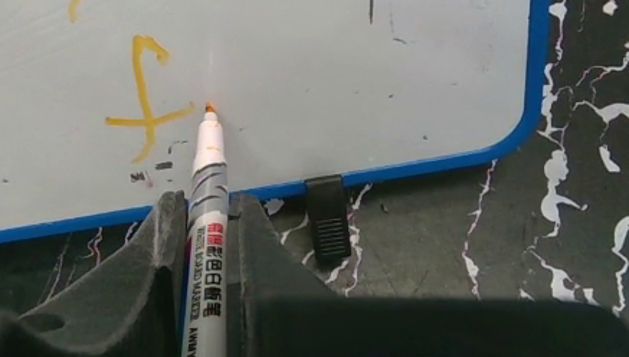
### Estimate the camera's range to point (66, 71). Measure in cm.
18.7 centimetres.

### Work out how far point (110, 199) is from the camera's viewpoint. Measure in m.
0.219 metres.

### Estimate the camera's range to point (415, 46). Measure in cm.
20.1 centimetres.

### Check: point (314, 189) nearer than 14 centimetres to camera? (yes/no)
No.

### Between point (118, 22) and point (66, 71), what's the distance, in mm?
24 millimetres.

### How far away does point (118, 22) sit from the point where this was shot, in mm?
181 millimetres.

